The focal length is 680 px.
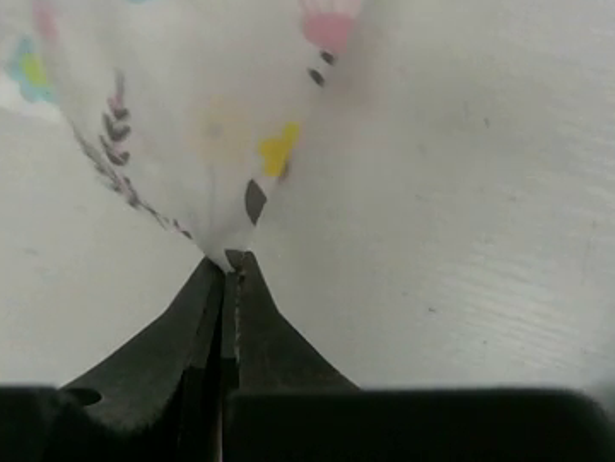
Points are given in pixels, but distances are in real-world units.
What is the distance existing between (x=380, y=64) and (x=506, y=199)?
0.190 feet

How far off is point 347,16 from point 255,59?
0.107 feet

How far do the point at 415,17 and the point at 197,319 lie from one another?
139 mm

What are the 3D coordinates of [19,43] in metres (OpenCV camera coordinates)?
(-0.115, -0.074, 0.255)

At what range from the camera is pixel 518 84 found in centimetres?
20.4

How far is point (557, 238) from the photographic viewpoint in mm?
214

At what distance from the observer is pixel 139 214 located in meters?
0.266

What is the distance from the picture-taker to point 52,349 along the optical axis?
12.15 inches

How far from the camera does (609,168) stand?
0.664 ft

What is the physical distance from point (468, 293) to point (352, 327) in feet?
0.145

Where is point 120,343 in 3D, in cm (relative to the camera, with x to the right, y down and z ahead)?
(-8.1, 4.8, 29.2)

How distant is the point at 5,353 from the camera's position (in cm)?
32.0

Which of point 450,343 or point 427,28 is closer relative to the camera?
point 427,28

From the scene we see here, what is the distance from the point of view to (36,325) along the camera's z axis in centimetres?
30.7

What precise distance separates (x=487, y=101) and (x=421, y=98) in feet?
0.066

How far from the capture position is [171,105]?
220mm

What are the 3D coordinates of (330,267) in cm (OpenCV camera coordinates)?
(0.8, 1.3, 24.4)

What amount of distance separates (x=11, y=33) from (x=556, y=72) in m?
0.202

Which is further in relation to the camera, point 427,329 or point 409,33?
point 427,329

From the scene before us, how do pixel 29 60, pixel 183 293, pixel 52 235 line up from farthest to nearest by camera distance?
pixel 52 235, pixel 29 60, pixel 183 293

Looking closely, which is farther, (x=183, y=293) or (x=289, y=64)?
(x=289, y=64)

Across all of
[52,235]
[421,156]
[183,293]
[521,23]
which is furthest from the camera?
[52,235]

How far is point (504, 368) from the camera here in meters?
0.233
